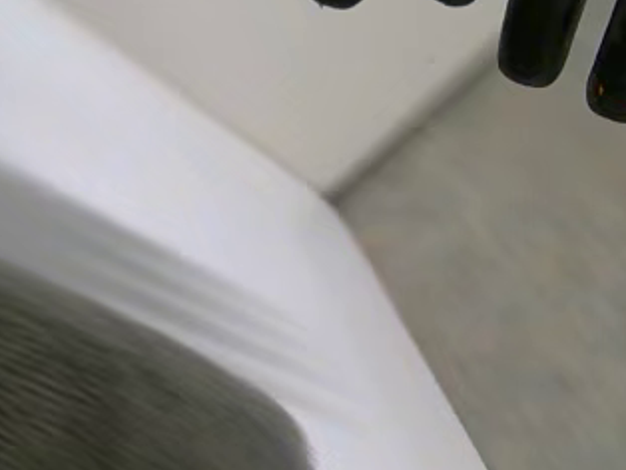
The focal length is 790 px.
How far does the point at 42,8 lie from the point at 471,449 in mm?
520

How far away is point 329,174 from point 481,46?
0.217 meters

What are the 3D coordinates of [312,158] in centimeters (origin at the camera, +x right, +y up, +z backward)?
(-0.2, 8.5, -88.7)

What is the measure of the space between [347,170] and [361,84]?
0.377 feet

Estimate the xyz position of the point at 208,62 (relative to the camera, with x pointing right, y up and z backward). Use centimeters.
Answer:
(-10.0, 16.3, -75.6)

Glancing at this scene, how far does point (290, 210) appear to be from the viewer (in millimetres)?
773

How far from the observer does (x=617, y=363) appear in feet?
2.197

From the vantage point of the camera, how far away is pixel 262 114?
2.689 feet

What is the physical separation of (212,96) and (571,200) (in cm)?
36.2

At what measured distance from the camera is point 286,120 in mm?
839

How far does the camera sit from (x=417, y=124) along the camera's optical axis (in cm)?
91.6

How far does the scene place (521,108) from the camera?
2.758 feet

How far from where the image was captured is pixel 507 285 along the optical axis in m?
0.764

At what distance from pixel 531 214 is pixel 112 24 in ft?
1.416

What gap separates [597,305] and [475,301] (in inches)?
4.75

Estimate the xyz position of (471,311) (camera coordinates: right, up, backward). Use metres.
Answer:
(0.156, -0.076, -0.776)

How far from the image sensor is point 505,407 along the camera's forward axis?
2.338ft

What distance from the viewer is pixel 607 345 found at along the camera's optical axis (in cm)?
68.1
